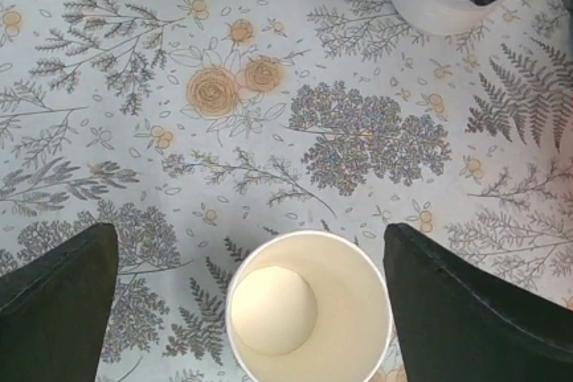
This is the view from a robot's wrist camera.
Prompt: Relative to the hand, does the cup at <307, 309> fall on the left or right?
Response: Right.

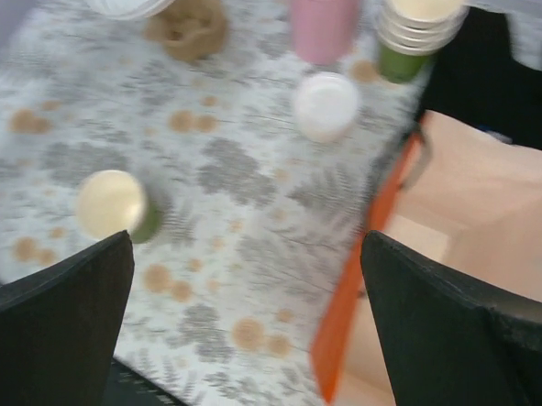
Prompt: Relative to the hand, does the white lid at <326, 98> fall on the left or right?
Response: Right.

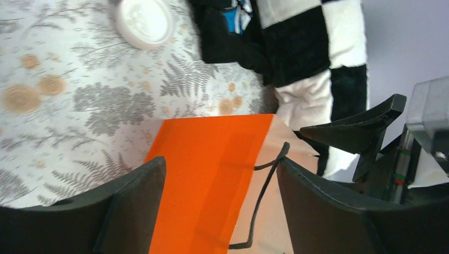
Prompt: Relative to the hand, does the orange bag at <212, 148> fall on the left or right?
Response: Left.

